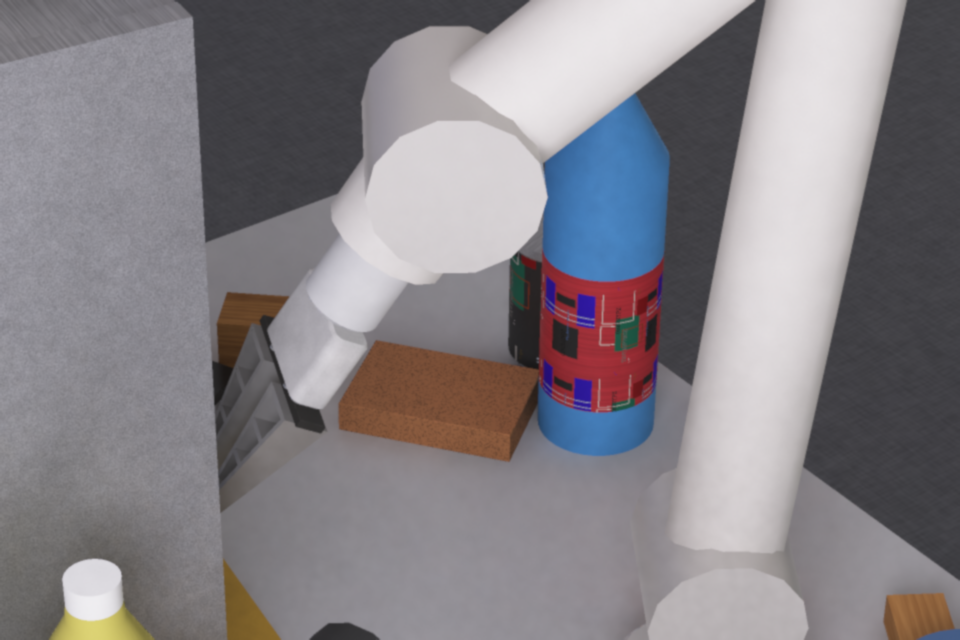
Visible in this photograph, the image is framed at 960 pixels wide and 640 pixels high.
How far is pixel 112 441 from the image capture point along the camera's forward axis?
1433 millimetres

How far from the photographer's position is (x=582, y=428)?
1.966m

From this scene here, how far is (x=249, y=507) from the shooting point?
1.923m

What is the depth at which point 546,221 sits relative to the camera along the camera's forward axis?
1899 mm

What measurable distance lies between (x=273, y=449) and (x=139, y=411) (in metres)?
0.150

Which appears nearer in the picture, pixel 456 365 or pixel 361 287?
pixel 361 287

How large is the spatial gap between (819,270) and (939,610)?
382 millimetres

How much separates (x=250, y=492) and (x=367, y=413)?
0.110 m

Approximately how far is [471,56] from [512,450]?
564mm

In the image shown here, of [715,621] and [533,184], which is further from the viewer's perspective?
[715,621]

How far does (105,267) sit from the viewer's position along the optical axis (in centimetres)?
137.2

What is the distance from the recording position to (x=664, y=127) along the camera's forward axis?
3970 mm

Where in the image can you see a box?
(440, 400)

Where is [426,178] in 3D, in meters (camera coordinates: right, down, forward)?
(-0.029, -0.077, 1.445)

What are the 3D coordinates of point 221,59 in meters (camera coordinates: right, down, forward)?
(-0.400, -0.403, 4.128)

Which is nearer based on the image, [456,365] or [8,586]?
[8,586]

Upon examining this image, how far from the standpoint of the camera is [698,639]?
64.65 inches

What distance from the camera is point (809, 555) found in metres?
1.885
